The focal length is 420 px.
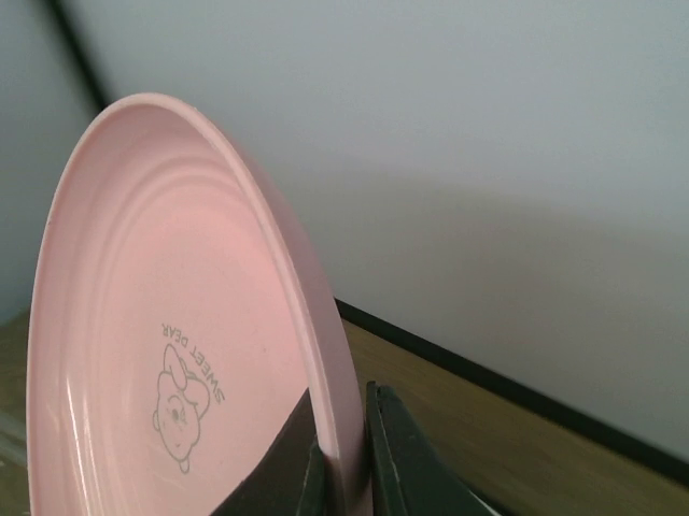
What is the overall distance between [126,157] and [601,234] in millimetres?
324

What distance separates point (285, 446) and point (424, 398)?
1.335 ft

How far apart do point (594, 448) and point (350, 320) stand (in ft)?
0.962

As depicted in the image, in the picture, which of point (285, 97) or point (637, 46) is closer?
point (637, 46)

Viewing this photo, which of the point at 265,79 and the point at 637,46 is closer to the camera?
the point at 637,46

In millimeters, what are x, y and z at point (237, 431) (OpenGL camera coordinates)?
(-33, -55, -133)

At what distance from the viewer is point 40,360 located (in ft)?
0.634

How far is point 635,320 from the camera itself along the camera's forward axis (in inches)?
13.49

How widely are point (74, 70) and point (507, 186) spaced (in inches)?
25.65

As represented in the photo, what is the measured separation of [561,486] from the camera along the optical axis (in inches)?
14.31

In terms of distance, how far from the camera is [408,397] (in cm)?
44.5

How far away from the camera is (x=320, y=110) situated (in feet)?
1.328

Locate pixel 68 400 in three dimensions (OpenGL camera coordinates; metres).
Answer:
(-0.127, -0.066, -0.193)

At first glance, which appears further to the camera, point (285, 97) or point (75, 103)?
point (75, 103)

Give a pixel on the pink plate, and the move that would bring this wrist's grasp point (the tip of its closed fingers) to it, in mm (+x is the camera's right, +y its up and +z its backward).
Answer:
(172,355), offset (-66, -2, -63)

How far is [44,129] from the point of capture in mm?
628

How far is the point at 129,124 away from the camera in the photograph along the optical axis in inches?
5.47

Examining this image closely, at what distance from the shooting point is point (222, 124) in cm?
50.4
